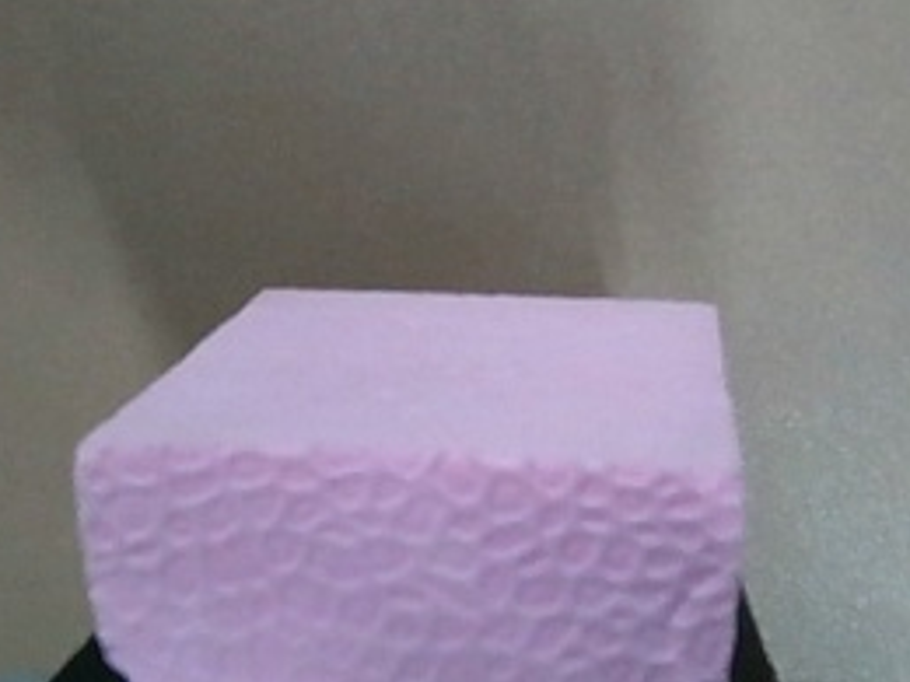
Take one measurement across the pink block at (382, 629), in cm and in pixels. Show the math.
Actual size ≈ 5.6 cm
Edge pixels: (99, 629), (729, 629)
Size in pixels = 729 - 99 = 630 px
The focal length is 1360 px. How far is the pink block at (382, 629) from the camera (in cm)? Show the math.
Depth = focal length * actual size / size in pixels = 1360 * 5.6 / 630 = 12.1 cm
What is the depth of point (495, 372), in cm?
13.9
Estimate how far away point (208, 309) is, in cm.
21.4
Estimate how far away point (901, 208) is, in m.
0.208
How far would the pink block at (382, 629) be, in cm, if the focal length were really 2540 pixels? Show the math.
Depth = focal length * actual size / size in pixels = 2540 * 5.6 / 630 = 22.6 cm
